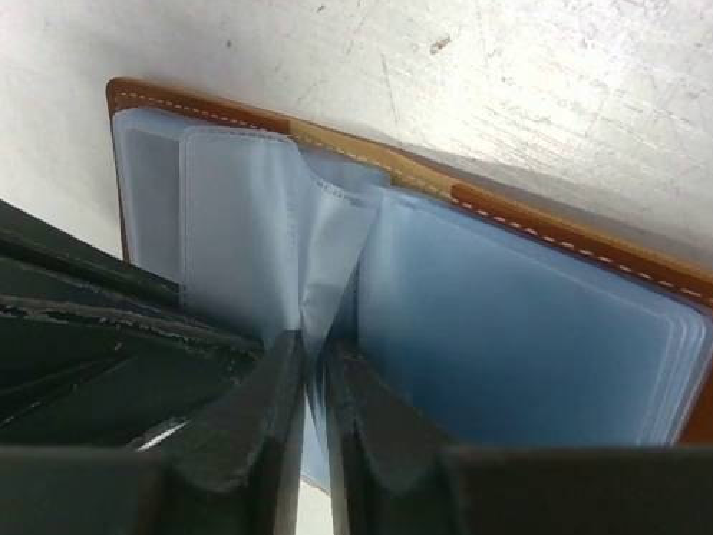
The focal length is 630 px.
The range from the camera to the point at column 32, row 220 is 12.8 centimetres.
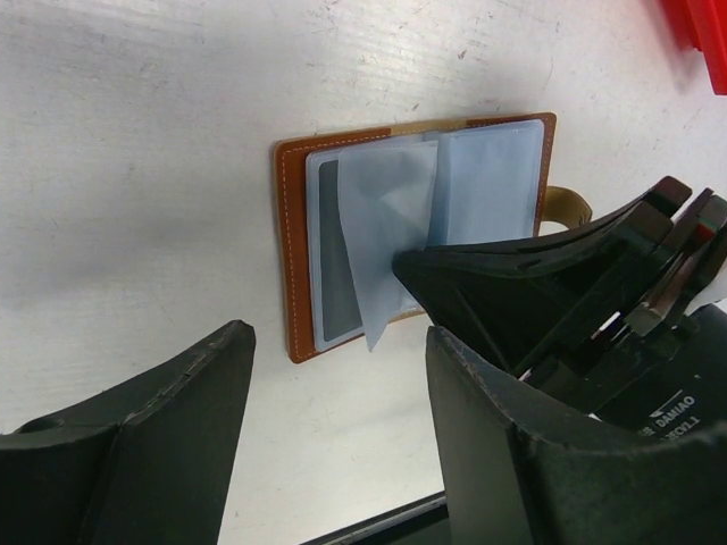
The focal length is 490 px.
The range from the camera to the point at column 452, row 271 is 21.3 centimetres.
